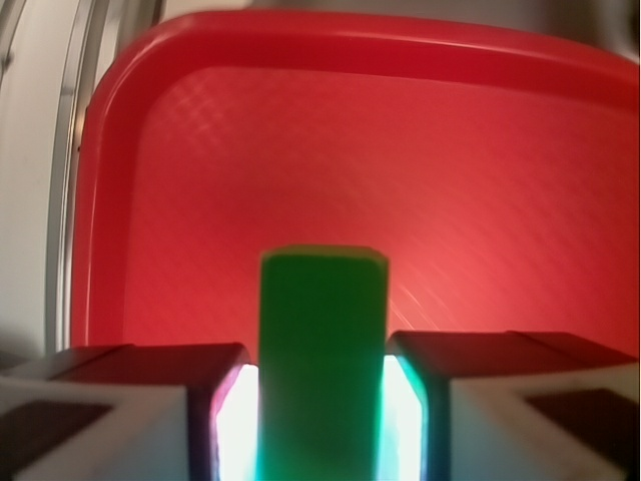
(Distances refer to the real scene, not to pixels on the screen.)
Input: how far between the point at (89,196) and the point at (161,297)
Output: approximately 6.8 cm
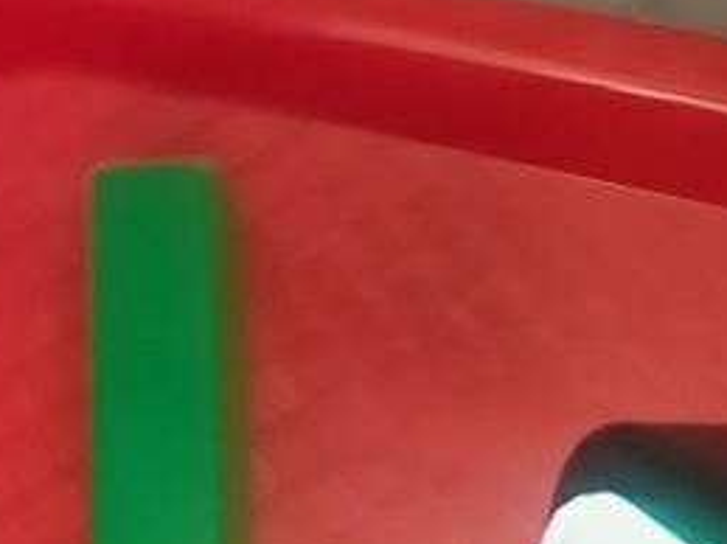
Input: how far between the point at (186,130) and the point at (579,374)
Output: approximately 8.4 cm
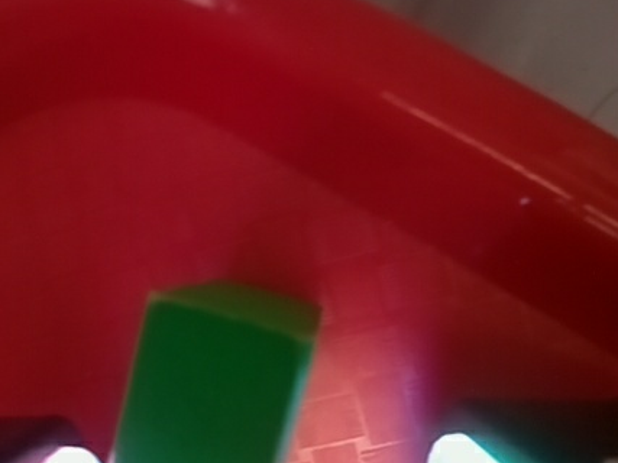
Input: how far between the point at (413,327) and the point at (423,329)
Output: approximately 0.2 cm
